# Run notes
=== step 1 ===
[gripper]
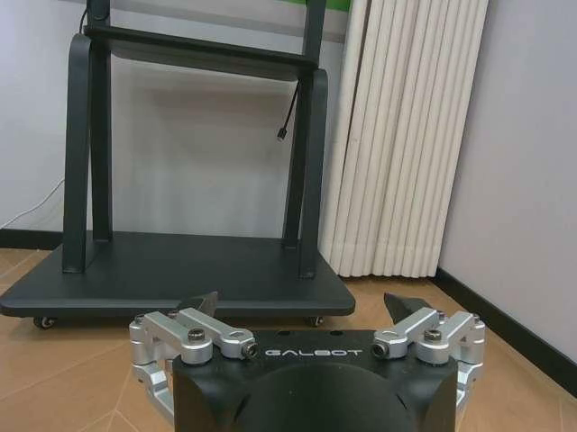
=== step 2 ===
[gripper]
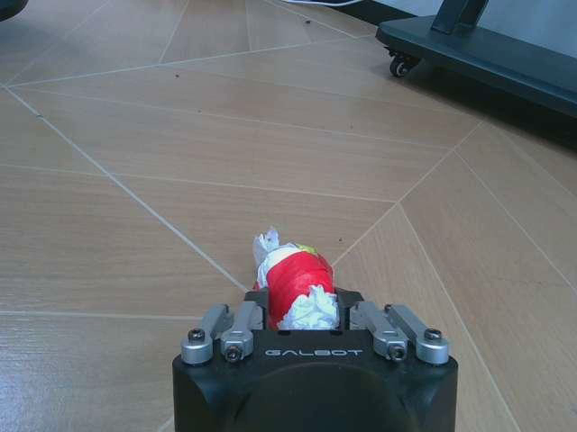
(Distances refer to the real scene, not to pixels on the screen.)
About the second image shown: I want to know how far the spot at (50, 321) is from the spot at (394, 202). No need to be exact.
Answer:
12 in
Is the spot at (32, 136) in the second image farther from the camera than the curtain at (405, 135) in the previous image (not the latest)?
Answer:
No
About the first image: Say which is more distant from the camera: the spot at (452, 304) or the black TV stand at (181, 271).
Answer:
The spot at (452, 304)
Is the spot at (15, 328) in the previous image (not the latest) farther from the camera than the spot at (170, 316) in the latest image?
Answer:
Yes
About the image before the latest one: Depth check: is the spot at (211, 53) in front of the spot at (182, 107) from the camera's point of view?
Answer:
Yes
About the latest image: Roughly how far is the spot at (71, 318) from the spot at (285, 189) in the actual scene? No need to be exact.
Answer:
8 in
